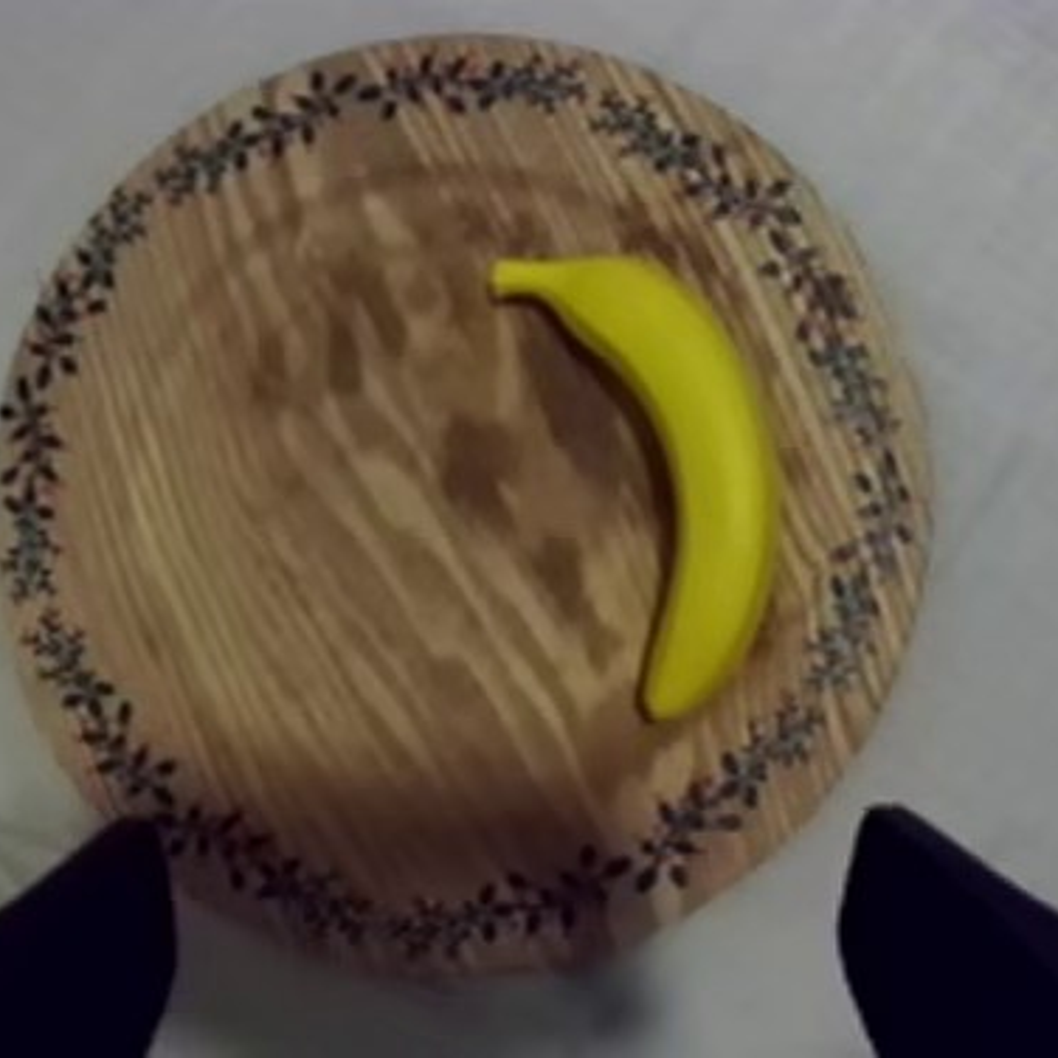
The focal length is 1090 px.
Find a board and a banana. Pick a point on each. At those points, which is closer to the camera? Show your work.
Board: at (305, 564), depth ≈ 37.7 cm
Banana: at (716, 465), depth ≈ 33.8 cm
Compare the depths: 33.8 < 37.7
Answer: banana
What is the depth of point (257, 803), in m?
0.366
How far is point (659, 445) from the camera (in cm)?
36.4
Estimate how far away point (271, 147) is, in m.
0.388
